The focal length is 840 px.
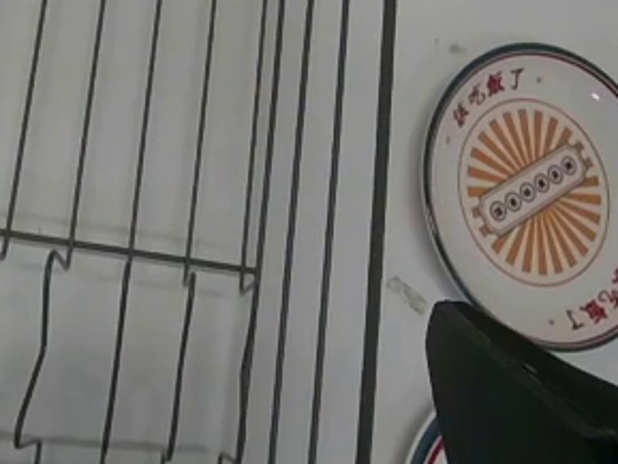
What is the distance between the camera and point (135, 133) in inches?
17.71

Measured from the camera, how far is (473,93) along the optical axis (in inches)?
22.03

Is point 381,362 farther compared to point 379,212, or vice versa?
point 381,362

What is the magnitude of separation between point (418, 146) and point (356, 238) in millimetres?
77

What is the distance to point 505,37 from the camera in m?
0.581

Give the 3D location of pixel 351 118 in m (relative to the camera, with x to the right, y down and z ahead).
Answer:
(0.025, -0.069, 0.516)

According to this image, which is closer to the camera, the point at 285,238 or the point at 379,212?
the point at 379,212

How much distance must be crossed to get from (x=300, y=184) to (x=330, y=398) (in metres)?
0.124

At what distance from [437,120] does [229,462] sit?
0.797 ft

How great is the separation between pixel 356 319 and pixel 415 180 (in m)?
0.098

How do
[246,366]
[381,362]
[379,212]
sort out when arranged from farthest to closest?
1. [381,362]
2. [246,366]
3. [379,212]

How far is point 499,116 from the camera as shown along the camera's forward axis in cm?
56.7

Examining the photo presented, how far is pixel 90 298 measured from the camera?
0.426m

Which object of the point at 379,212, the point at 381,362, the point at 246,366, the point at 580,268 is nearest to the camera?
the point at 379,212

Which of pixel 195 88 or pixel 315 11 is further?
pixel 315 11

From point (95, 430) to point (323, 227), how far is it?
174 millimetres

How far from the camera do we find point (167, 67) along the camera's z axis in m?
0.465

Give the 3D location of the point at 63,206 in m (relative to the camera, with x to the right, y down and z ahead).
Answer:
(-0.128, -0.013, 0.426)

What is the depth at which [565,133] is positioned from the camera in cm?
59.1

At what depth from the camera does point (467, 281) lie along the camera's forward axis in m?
0.536

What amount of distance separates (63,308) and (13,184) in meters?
0.068

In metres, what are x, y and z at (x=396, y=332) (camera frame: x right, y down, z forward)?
(0.051, 0.060, 0.509)

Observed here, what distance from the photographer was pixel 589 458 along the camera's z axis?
86 mm
